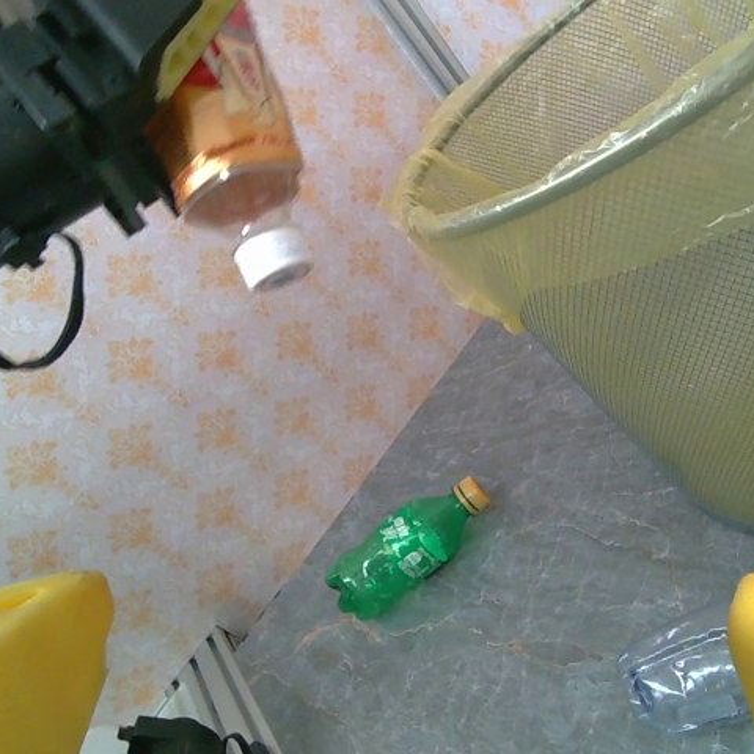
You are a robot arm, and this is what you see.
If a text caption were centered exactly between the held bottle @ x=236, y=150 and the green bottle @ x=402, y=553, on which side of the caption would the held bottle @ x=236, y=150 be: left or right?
left
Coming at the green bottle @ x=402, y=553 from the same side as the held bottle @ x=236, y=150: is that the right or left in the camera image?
left
